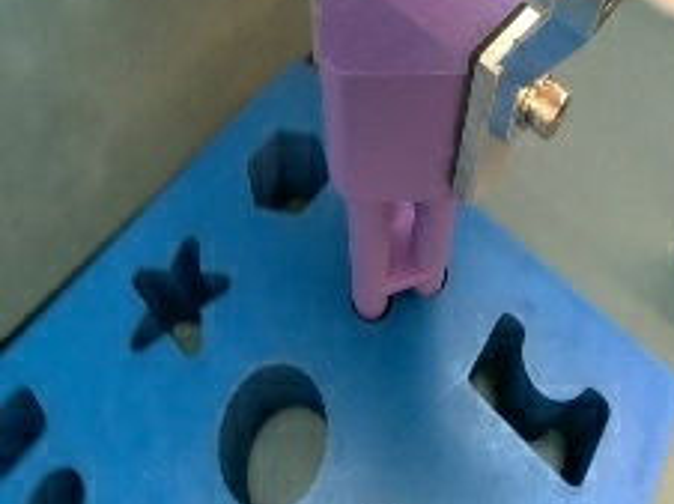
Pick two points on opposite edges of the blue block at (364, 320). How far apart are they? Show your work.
Real size ≈ 25.0 cm
Edges: (37, 320), (606, 320)
Size in pixels = 606 − 37 = 569 px
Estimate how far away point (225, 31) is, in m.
0.316
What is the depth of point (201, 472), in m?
0.176
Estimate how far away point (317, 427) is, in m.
0.224
